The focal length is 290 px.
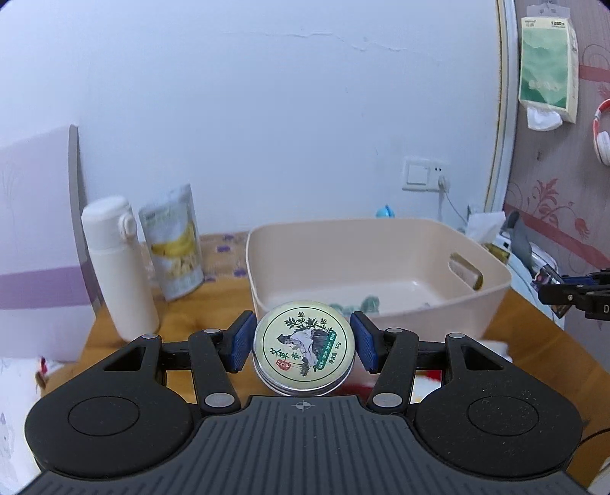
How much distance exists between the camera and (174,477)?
3.5cm

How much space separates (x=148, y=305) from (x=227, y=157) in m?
0.365

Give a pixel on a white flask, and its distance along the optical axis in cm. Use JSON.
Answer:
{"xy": [117, 267], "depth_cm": 26.6}

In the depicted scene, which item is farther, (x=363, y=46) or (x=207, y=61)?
(x=363, y=46)

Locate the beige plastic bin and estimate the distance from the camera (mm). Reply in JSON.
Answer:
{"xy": [381, 300], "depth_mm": 417}

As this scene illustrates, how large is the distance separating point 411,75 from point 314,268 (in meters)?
0.562

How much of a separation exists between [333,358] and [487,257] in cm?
30.3

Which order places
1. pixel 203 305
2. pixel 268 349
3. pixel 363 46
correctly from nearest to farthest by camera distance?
1. pixel 268 349
2. pixel 203 305
3. pixel 363 46

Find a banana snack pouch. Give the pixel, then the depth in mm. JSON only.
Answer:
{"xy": [175, 243], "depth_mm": 393}

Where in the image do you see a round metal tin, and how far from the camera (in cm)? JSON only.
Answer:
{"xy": [304, 350], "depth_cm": 12.4}

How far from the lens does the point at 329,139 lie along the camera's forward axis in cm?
61.2

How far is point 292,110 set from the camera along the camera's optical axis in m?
0.560

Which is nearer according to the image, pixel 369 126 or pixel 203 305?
pixel 203 305

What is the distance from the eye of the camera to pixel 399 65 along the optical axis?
0.568 metres

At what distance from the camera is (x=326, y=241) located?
0.401m

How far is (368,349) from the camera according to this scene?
0.108 metres

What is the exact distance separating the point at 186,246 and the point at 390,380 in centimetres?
40.0

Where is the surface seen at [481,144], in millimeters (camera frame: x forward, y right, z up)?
(742, 574, 338)

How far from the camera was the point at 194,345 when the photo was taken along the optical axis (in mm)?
89

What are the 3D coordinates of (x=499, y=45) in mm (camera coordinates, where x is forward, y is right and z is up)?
(590, 656, 685)

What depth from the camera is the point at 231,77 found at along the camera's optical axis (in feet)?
1.612
